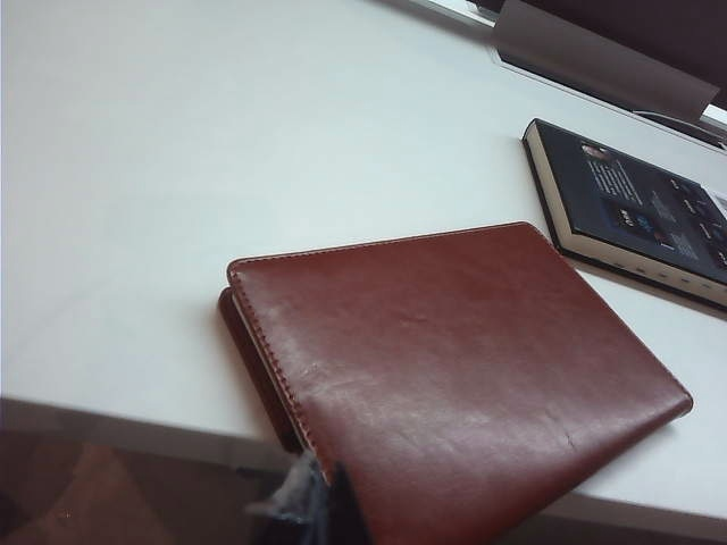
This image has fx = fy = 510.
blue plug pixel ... not in this picture
